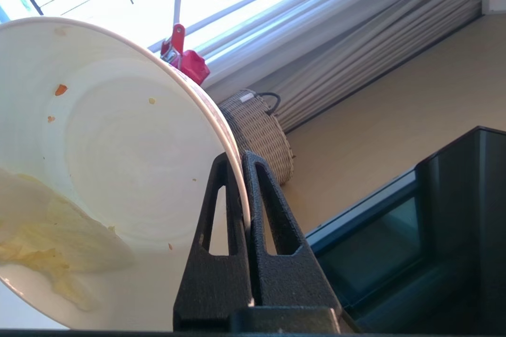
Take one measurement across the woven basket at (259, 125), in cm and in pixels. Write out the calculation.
True span ≈ 39.7 cm
Endpoints: (242, 89), (286, 181)
Apparent span = √((286 − 242)² + (181 − 89)²) = 102 px
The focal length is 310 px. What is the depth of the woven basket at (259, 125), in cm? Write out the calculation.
Distance from the camera = focal length × true span ÷ apparent span = 310 × 39.7 ÷ 102 = 120.7 cm
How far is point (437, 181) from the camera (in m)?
0.84
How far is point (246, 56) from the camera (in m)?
1.39
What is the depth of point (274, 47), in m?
1.43
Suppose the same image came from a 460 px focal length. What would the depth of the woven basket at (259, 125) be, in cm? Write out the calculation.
Distance from the camera = focal length × true span ÷ apparent span = 460 × 39.7 ÷ 102 = 179.0 cm
